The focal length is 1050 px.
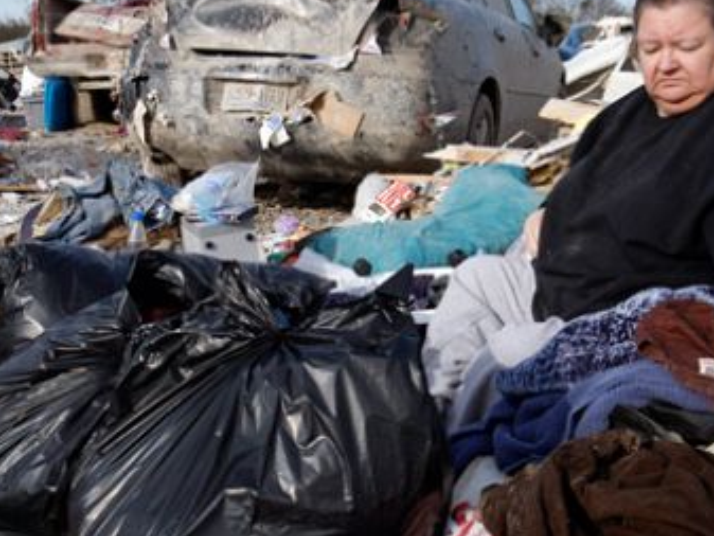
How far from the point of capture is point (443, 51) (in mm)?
5878

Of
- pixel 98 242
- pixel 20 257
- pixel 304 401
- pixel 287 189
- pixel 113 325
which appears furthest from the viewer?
pixel 287 189

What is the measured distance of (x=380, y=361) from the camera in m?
1.97

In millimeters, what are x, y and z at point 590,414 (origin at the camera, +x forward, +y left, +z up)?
(2083, -451, -286)

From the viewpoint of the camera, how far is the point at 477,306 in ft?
9.66

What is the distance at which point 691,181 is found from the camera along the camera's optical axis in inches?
96.2

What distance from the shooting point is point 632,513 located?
165 centimetres

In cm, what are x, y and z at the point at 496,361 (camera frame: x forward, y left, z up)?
(256, -33, -23)

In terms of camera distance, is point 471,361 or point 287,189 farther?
point 287,189

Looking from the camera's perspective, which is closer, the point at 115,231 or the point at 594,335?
the point at 594,335

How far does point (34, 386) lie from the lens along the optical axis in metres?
2.30

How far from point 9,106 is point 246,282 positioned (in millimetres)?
14273

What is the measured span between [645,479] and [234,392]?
2.47ft

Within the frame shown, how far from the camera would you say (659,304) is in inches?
93.0

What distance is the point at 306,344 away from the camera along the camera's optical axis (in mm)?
2099

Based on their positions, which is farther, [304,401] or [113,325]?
[113,325]

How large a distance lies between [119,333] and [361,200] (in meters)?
3.49

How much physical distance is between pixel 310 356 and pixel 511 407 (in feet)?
1.79

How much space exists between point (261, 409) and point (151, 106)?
4334 millimetres

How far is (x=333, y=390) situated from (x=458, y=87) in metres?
4.40

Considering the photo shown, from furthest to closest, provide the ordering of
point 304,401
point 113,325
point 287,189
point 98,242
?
point 287,189 → point 98,242 → point 113,325 → point 304,401

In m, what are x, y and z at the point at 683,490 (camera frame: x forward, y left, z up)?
(1.66, -0.50, -0.34)

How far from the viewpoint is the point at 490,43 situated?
6615 mm
